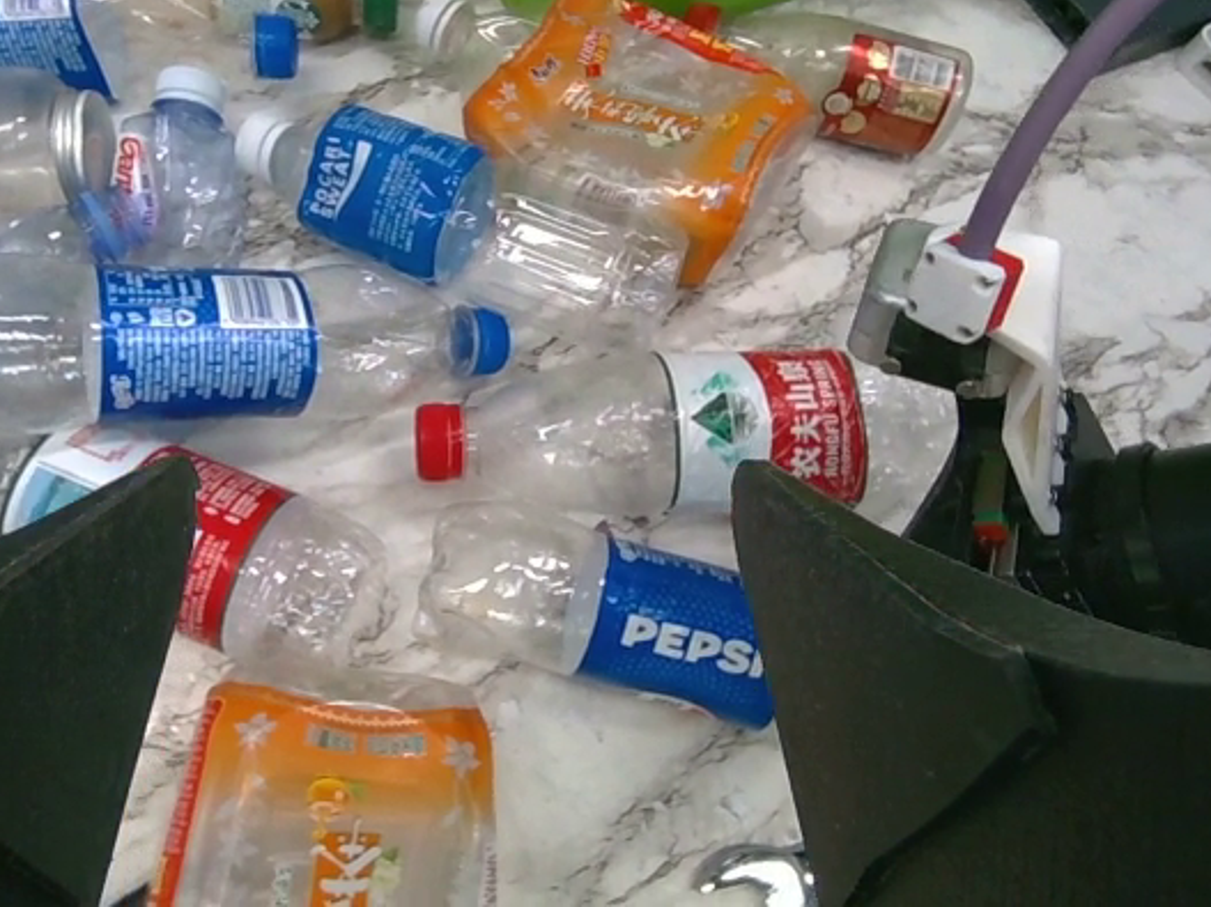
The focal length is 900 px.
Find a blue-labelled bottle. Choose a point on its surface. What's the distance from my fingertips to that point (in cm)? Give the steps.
Where the fingertips would meet: pixel (463, 481), depth ≈ 14.9 cm
Blue-labelled bottle: pixel (400, 194), depth ≈ 38.2 cm
Forward = object depth − fingertip depth = 38.2 − 14.9 = 23.3 cm
Right of the fingertips ≈ -3.7 cm
Down from the fingertips ≈ -9.2 cm
Straight-line distance = √(forward² + right² + down²) = √(23.3² + (-3.7)² + (-9.2)²) = 25.3 cm
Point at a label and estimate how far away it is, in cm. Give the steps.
Location: (198, 343)
Edges: (101, 343), (317, 338)
Apparent span = √((317 − 101)² + (343 − 338)²) = 216 px
Actual span ≈ 7.5 cm
Depth = focal length × actual span ÷ apparent span = 900 × 7.5 ÷ 216 = 31.2 cm
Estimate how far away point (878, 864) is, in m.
0.09
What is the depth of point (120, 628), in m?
0.12
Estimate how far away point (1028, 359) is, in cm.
21.2
